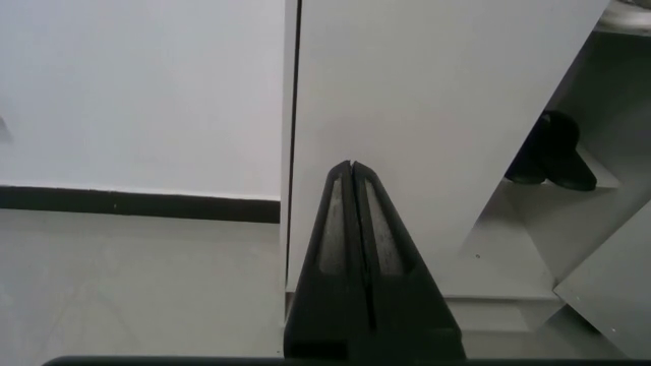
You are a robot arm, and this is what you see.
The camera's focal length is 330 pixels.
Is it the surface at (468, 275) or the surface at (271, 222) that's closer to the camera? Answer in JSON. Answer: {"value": "surface at (468, 275)"}
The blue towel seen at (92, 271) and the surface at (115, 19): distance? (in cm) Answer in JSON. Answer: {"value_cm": null}
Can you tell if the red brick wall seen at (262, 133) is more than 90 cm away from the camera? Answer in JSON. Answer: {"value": null}
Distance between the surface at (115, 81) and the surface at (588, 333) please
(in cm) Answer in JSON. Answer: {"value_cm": 99.2}
